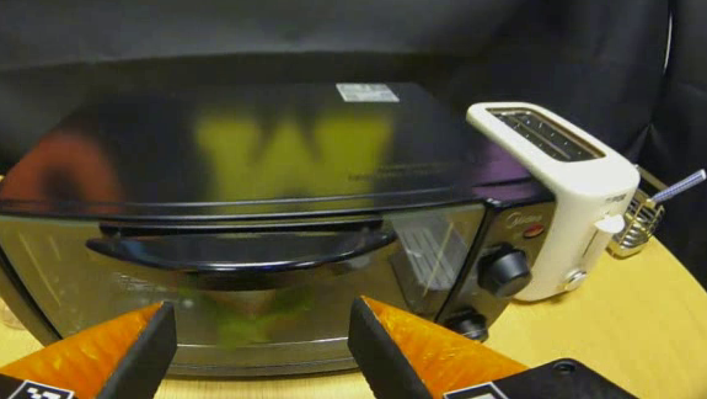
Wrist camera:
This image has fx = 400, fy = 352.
**Tell me how far into the scene the white toaster at (x=590, y=212) sits, measured from the camera. I need it in cm. Round it. Just the number.**
29

**Tell me how far into the scene the spot at pixel (x=530, y=229) sits, measured from the camera. I need it in cm. Round it. Just the number.**
21

**Tell me how far into the scene the door handle at (x=241, y=249) sits, measured from the camera. I need it in cm. Round it. Just the number.**
15

**Tell me how far into the scene the spot at pixel (x=0, y=299) sits, measured from the camera. I need it in cm. Round it. Just the number.**
22

**Tell me how far into the scene the spot at pixel (x=79, y=378) sits, measured from the camera. I need it in cm. Round it. Just the number.**
8

